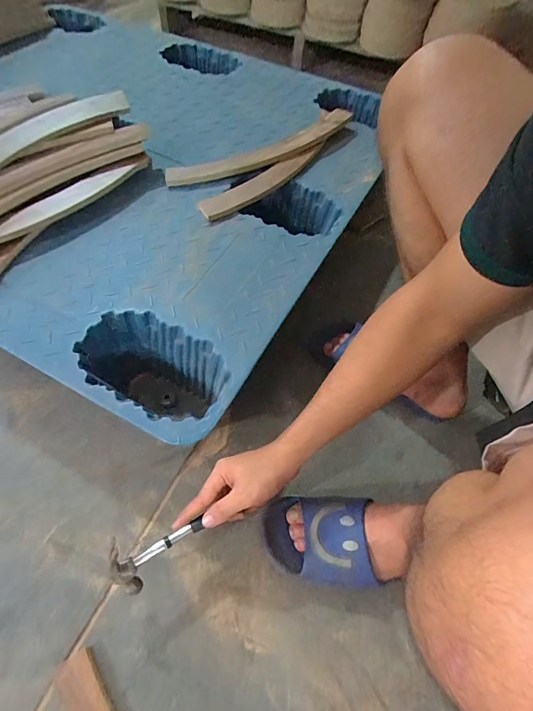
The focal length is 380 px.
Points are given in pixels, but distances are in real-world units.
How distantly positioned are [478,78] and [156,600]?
709 millimetres

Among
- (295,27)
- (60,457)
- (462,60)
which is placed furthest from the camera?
(295,27)

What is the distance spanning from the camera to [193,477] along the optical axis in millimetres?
603

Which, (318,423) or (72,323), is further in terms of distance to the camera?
(72,323)

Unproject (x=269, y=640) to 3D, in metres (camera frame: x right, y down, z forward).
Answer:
(0.004, 0.377, 0.505)

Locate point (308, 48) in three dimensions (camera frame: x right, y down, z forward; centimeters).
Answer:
(12.6, -92.5, 115.4)

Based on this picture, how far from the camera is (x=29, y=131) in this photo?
0.721 m

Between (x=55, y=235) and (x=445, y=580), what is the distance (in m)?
0.741

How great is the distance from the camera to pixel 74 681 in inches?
18.56

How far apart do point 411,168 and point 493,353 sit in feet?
0.778

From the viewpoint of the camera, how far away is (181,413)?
651 mm

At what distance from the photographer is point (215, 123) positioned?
85.4 cm

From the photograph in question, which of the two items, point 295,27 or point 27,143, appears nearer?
point 27,143

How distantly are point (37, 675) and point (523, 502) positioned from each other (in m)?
0.602

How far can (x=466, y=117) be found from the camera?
1.199ft

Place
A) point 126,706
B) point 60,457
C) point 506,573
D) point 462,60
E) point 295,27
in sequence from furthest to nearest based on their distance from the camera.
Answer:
point 295,27 → point 60,457 → point 126,706 → point 462,60 → point 506,573

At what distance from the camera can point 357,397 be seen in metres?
0.457

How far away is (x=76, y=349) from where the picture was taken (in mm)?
563

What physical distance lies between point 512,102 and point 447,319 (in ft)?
0.673

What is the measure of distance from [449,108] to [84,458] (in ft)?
2.180

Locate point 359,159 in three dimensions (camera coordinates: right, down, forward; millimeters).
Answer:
(200, -424, 825)

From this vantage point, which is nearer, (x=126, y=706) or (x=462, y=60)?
(x=462, y=60)

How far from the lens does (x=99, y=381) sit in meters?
0.553
